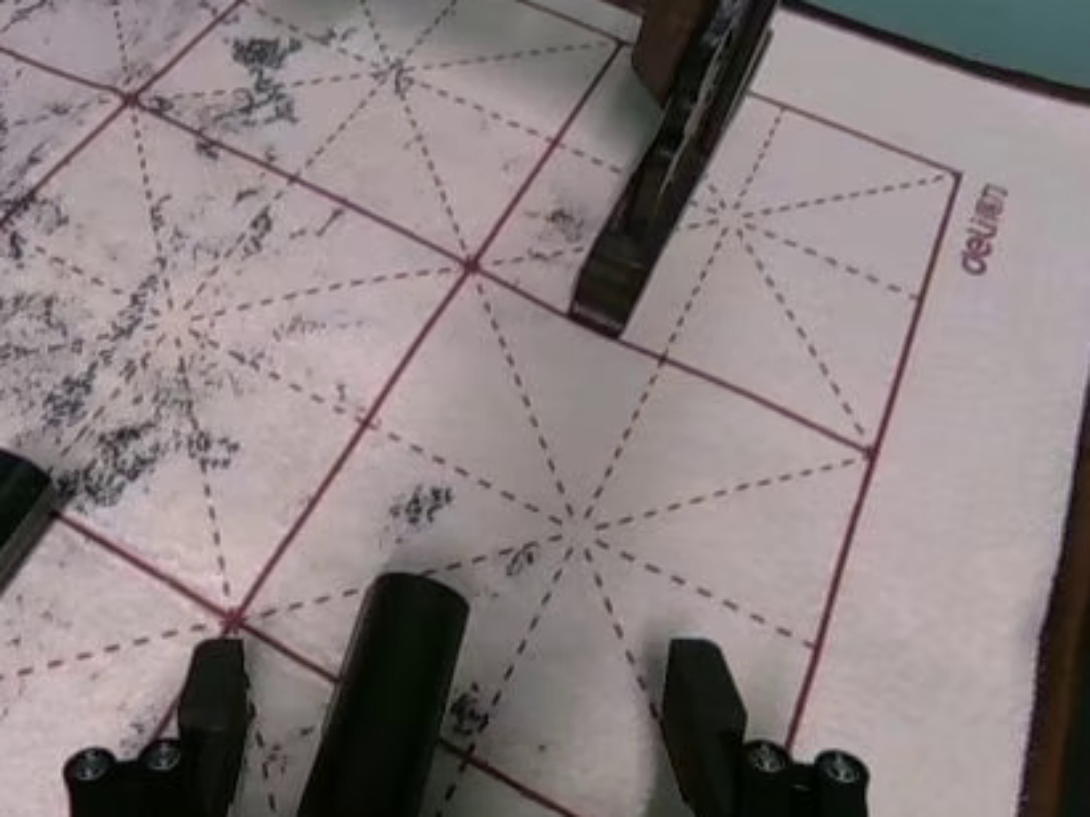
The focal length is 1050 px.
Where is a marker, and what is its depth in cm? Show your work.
Pixel: (383, 701)
Endpoints: (321, 736), (429, 763)
Size in the image = √((429 - 321)² + (763 - 736)²) = 111 px
Physical size ≈ 1.8 cm
Depth = focal length · physical size / size in the image = 1050 · 1.8 / 111 = 17.0 cm
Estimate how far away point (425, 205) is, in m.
0.259
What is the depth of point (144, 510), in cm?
20.8
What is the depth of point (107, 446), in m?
0.215
